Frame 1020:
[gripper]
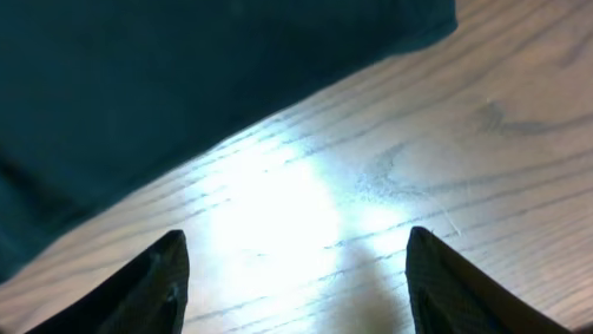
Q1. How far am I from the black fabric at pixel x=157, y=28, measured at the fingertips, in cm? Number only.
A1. 15.8

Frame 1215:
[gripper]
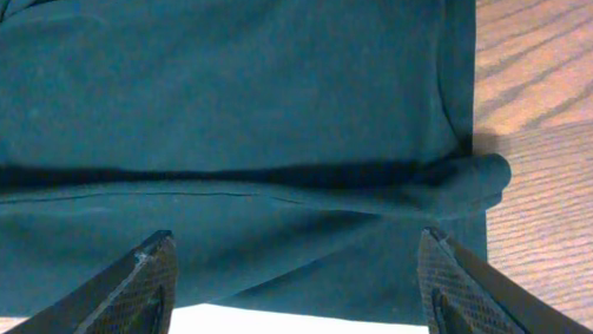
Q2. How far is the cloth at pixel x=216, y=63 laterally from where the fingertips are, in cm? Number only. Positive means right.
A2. -6.0

